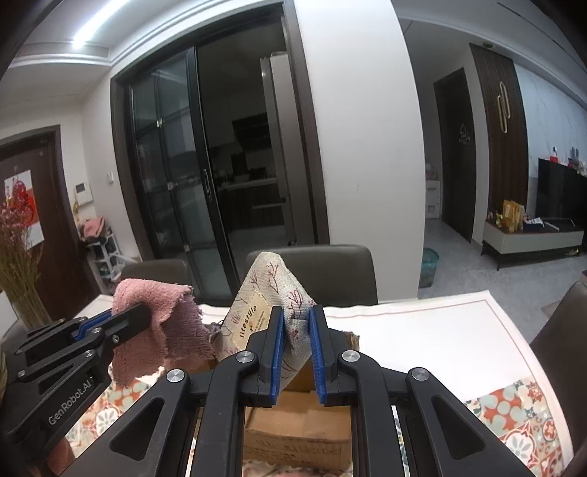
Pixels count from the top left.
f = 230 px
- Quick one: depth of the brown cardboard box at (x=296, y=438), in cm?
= 13.6
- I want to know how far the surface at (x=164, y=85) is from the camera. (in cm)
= 120.0
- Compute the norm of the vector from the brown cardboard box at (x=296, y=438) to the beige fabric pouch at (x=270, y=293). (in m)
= 0.134
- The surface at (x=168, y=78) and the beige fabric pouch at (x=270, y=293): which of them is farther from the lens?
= surface at (x=168, y=78)
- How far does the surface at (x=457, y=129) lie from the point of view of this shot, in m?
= 2.091
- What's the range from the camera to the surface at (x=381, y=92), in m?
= 0.973
